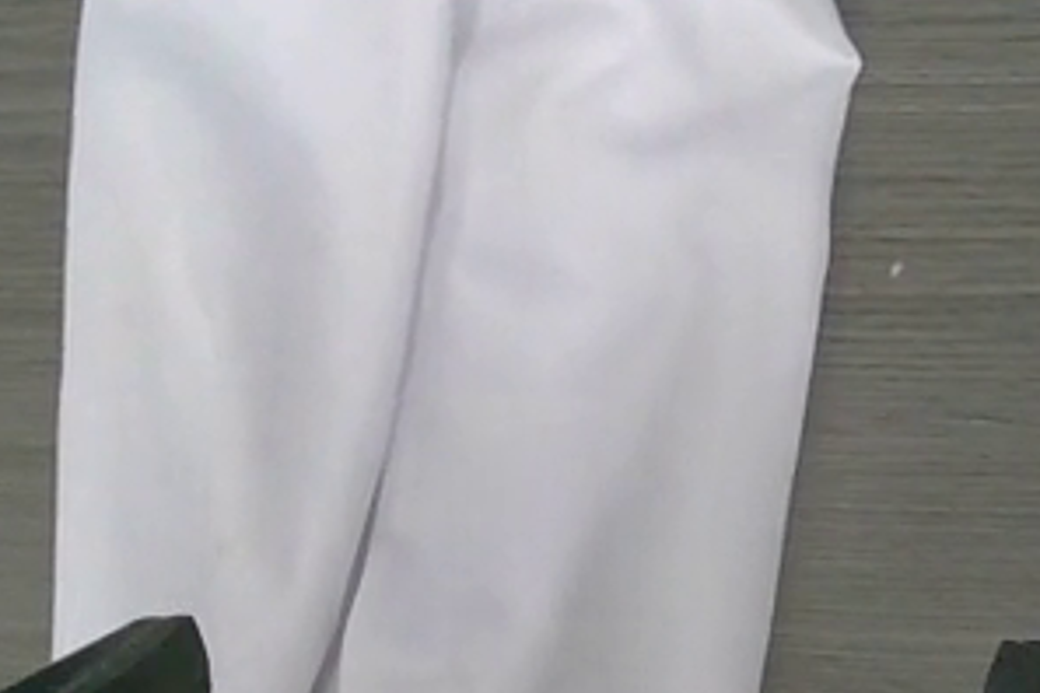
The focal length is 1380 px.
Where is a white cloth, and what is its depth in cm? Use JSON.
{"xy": [470, 61], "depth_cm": 35.2}
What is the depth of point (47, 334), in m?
0.377
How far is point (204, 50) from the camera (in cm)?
35.9
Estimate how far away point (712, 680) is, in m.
0.338
